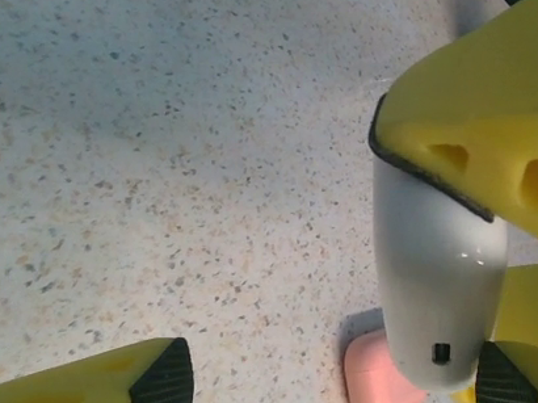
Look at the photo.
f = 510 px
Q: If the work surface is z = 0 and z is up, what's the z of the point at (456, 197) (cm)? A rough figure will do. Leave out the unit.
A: 14
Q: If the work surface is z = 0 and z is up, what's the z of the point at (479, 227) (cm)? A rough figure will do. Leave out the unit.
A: 14
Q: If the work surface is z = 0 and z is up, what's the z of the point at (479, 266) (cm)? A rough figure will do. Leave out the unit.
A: 14
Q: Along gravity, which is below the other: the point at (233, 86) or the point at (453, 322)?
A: point at (233, 86)
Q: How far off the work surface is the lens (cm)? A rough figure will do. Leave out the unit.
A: 17
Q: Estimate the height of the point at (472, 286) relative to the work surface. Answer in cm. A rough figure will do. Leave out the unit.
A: 13
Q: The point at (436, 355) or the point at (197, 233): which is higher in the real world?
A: point at (436, 355)
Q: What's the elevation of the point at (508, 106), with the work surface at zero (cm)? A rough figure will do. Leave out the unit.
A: 15
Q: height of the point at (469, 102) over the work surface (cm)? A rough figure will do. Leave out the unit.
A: 15
